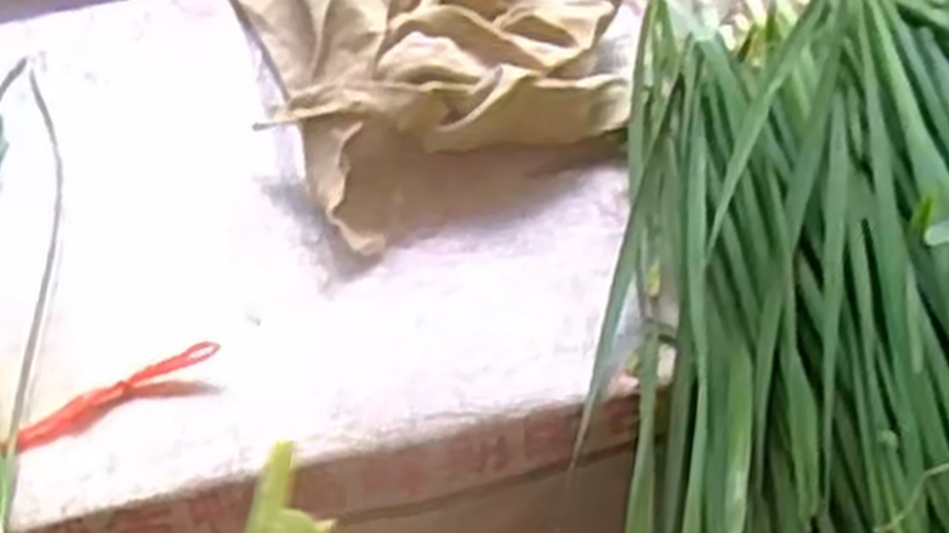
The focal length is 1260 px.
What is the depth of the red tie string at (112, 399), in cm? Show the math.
Edge pixels: (13, 447), (215, 342)
Real span: about 9.9 cm
Span in the image = sqrt((215 - 13)^2 + (447 - 342)^2) = 228 px
Distance from the camera = focal length * real span / span in the image = 1260 * 9.9 / 228 = 54.7 cm
